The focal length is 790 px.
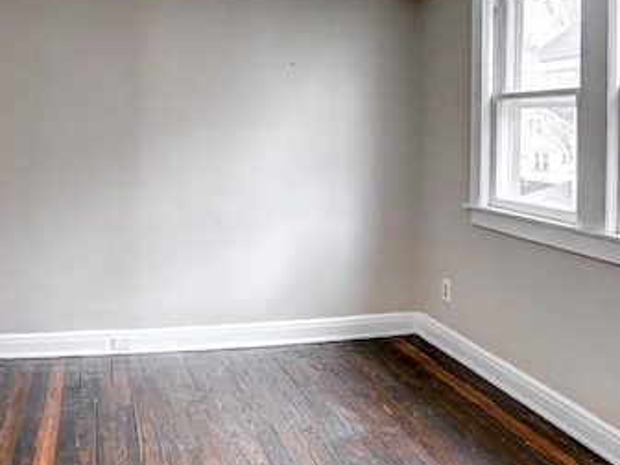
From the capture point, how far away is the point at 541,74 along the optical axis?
3.93 meters

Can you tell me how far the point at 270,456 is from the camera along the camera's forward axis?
129 inches

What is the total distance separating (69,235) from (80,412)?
4.13ft

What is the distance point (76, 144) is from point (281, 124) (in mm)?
1242

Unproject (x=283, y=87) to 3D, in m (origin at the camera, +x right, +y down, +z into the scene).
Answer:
(-0.17, -0.90, 4.87)

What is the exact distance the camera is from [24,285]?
4.60 metres

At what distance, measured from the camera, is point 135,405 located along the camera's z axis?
3.87 m

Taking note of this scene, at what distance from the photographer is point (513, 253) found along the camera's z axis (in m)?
4.05

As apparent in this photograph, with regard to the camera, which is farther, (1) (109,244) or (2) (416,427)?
(1) (109,244)

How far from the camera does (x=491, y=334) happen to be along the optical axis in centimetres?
429

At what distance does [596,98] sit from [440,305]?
1.94 meters

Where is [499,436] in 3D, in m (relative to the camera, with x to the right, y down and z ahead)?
(0.83, 0.89, 3.51)

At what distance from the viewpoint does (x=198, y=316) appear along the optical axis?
4.86 metres

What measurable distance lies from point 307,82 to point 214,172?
0.81m

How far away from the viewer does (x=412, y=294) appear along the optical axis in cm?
523

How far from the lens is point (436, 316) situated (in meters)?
4.99

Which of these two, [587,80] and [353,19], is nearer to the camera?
[587,80]

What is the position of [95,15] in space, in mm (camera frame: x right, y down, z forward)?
(-1256, -1266, 4553)

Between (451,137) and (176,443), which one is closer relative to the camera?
(176,443)

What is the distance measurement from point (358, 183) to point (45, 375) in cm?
221

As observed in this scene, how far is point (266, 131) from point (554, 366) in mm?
2203
